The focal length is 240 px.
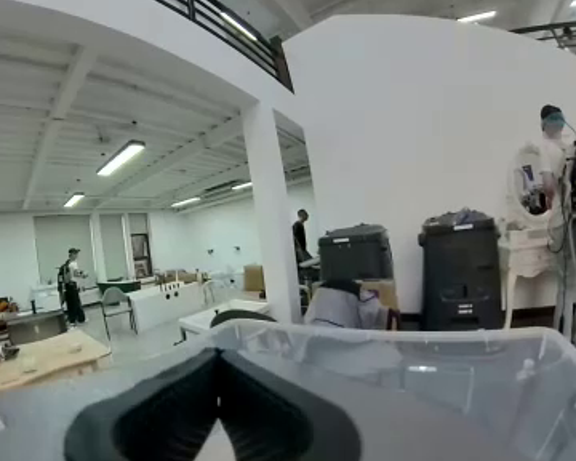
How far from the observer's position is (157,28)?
112.2 centimetres

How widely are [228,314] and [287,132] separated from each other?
247.1 cm

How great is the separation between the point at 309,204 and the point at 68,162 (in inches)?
187.40

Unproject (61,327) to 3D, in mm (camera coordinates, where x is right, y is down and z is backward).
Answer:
(-2788, 1286, -2066)

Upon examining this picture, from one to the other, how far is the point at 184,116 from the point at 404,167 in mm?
2383

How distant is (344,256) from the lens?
2.01 meters

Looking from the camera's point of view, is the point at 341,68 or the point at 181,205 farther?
the point at 181,205

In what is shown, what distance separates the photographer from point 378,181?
2.53 m

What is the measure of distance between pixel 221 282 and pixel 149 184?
2.89 meters

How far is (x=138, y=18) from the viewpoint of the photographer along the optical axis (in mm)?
993

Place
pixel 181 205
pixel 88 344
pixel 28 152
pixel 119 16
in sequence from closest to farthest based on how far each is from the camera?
pixel 119 16
pixel 88 344
pixel 28 152
pixel 181 205

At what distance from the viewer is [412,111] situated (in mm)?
2336

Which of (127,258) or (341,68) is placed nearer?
(341,68)

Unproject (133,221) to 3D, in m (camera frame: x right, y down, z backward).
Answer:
(-3.469, -0.215, -4.729)

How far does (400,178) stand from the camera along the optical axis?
2.43m

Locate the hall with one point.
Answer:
[549,173]

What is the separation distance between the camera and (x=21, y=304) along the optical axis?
3.00 meters

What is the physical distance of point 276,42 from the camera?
120.35 inches
